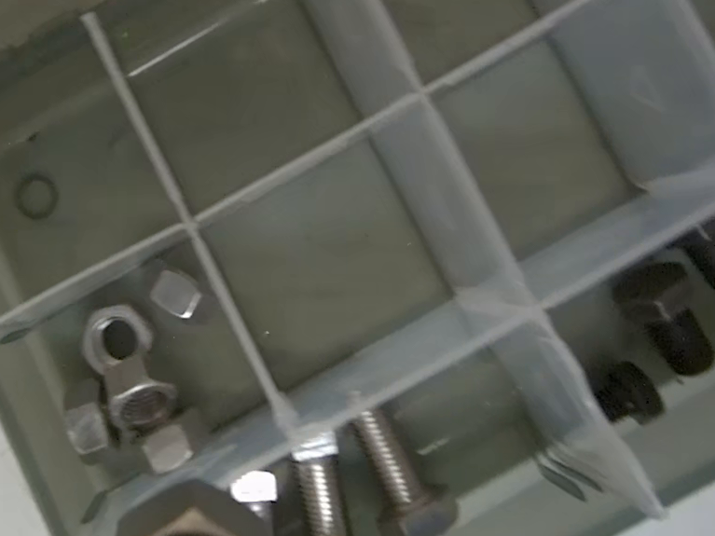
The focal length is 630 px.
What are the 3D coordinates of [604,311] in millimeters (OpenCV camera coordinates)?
(82, 14, 250)

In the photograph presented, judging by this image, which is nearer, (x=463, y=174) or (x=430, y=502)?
(x=463, y=174)

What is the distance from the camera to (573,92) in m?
0.248

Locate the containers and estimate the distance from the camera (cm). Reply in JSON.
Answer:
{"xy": [233, 104], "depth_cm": 22.2}

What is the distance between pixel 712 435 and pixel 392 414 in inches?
3.56

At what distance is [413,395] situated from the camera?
23.6 centimetres

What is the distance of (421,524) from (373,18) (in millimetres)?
145

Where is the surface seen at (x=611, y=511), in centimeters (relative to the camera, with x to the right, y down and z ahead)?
(6.8, 6.4, 20.5)

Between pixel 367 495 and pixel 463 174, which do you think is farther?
pixel 367 495

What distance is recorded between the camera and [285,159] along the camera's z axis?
0.226 meters

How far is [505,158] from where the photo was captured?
0.243 m

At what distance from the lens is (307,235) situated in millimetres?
229

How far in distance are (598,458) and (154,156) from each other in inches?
5.90

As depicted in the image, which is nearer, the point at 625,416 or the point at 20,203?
the point at 20,203

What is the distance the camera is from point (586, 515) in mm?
207

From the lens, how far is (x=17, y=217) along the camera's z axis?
8.13 inches

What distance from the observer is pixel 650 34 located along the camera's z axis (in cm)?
20.8

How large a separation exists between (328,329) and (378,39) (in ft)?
0.314
